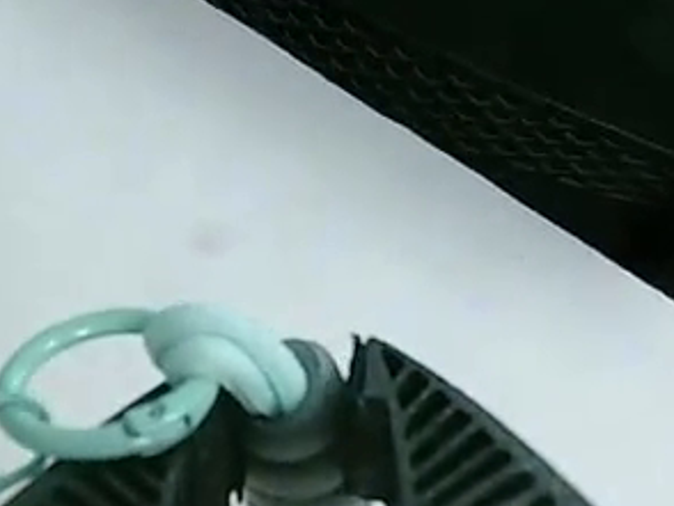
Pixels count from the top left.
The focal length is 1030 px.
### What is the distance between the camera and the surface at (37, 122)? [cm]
Approximately 38 centimetres.

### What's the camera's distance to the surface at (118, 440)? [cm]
Approximately 12 centimetres.

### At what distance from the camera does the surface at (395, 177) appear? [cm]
Approximately 43 centimetres.

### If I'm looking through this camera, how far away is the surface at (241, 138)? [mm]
Approximately 413 millimetres.

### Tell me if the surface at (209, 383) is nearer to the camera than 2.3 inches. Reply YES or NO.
NO.

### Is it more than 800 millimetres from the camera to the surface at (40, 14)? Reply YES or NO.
NO.

